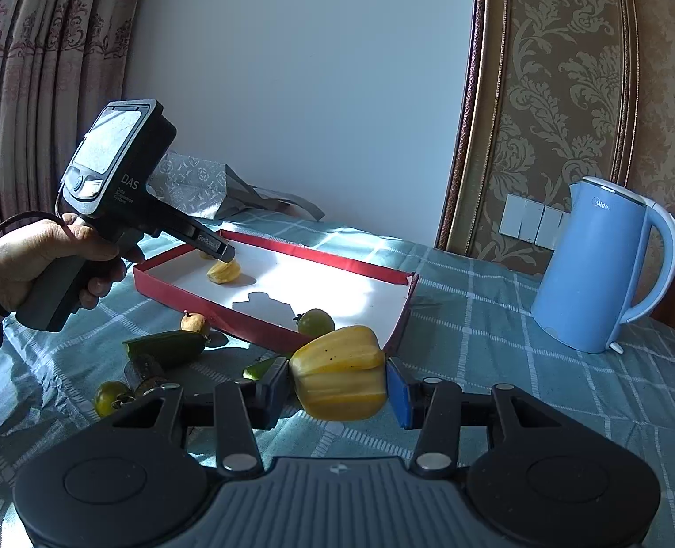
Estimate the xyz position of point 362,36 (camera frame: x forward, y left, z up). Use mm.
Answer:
(672, -63, 597)

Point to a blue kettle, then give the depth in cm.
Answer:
(598, 269), 34.0 cm

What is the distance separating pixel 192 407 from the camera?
0.266ft

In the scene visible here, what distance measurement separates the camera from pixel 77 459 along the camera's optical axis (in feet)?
0.14

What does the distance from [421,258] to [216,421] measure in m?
0.56

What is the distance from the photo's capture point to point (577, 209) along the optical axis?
1.217ft

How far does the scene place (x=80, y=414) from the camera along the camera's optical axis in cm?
18.7

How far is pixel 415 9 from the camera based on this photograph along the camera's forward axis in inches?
23.45

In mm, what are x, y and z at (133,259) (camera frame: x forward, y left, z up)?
(235, 168, 13)

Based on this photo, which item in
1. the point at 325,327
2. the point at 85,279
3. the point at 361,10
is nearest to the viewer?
the point at 85,279

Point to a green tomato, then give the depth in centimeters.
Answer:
(110,396), 18.5 centimeters

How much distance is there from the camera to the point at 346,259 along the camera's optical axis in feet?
1.49

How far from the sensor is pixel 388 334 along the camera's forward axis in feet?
1.16

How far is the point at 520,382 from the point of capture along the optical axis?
300 millimetres

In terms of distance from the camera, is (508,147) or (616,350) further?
(508,147)

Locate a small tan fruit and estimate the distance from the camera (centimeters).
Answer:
[194, 322], 29.6 centimeters

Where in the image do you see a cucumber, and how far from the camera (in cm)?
(165, 345), 25.3 cm

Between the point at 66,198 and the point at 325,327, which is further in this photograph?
the point at 325,327

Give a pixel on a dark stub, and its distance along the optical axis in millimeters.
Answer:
(146,374), 211 millimeters

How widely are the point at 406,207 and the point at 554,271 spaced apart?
436mm

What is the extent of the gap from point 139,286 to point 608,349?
66.5cm

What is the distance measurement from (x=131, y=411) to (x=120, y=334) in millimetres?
282
